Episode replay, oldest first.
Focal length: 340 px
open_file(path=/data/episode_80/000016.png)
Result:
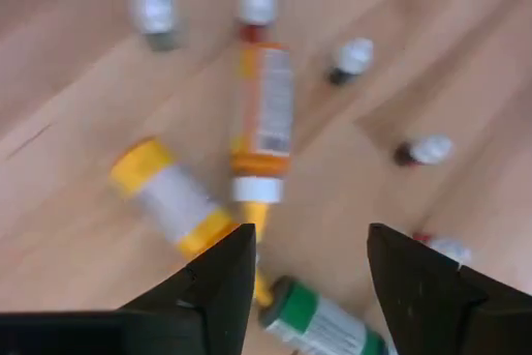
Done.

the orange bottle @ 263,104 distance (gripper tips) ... 0.108 m.
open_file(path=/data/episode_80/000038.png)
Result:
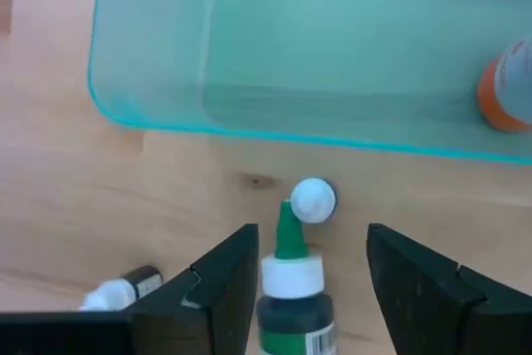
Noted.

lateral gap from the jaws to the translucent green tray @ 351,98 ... Right: 0.019 m.
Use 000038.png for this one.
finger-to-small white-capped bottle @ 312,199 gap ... 0.030 m.
